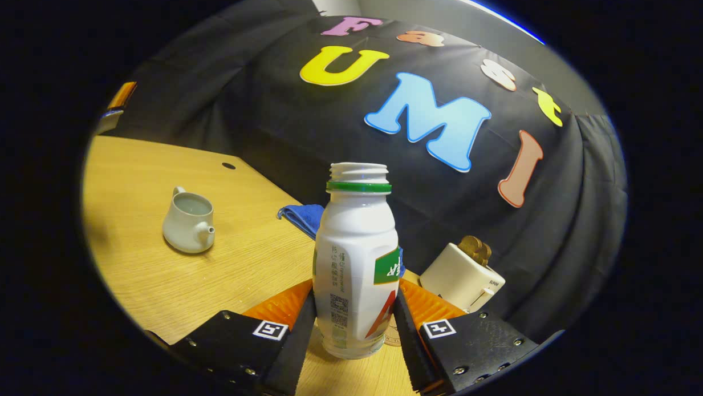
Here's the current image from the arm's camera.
### Can you tell if the spot at pixel 334,196 is closer to the camera than the spot at pixel 297,80? True or false?
True

### How far do you reckon the spot at pixel 228,100 is from the spot at pixel 247,302?
825 mm

### Going by depth from the camera, is the spot at pixel 414,115 the nearer one relative to the spot at pixel 247,302? True or false?
False

### What's the depth of the spot at pixel 228,100 in this frame?
536 mm

